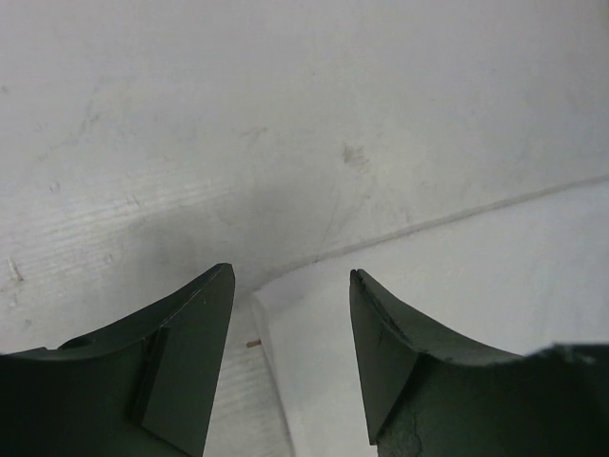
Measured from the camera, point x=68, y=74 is 7.3 inches away.
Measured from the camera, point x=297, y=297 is 8.9 inches away.
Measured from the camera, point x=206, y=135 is 8.2 inches away.
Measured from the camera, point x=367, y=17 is 9.6 inches away.
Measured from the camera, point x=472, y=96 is 10.8 inches away.
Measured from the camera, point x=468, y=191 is 10.7 inches away.
